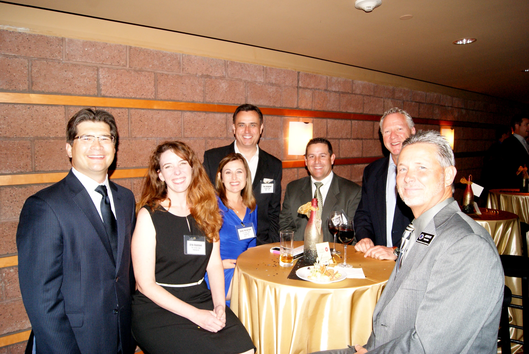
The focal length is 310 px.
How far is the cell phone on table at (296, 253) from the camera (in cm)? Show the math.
Edge pixels: (270, 252), (303, 250)
Real span ≈ 23.6 cm
Span in the image = √((303 − 270)² + (252 − 250)²) = 33 px
Distance = focal length × real span ÷ span in the image = 310 × 23.6 ÷ 33 = 221.7 cm
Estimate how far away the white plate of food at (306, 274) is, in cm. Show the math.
Edge pixels: (295, 273), (346, 277)
Real span ≈ 28.0 cm
Span in the image = √((346 − 295)² + (277 − 273)²) = 51 px
Distance = focal length × real span ÷ span in the image = 310 × 28.0 ÷ 51 = 170.2 cm
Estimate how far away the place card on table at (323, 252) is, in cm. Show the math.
Edge pixels: (321, 242), (325, 265)
Real span ≈ 13.2 cm
Span in the image = √((325 − 321)² + (265 − 242)²) = 23 px
Distance = focal length × real span ÷ span in the image = 310 × 13.2 ÷ 23 = 177.9 cm
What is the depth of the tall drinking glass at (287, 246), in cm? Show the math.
Edge pixels: (286, 230), (286, 267)
Real span ≈ 23.0 cm
Span in the image = 267 − 230 = 37 px
Distance = focal length × real span ÷ span in the image = 310 × 23.0 ÷ 37 = 192.7 cm
